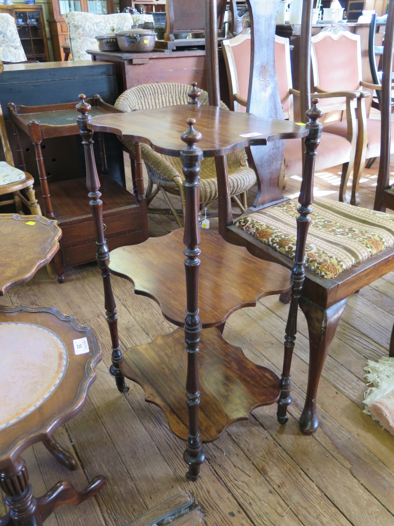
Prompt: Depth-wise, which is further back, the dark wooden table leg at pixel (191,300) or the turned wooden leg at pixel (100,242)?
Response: My answer is the turned wooden leg.

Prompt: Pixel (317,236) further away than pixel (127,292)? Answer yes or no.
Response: no

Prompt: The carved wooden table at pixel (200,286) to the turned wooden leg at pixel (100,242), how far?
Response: About 0.28 metres, straight-line.

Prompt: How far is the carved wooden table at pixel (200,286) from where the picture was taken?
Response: 1.48 metres.

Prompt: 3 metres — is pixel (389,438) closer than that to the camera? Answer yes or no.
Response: yes

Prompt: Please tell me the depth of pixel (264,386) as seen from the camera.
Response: 1.61 metres, roughly.

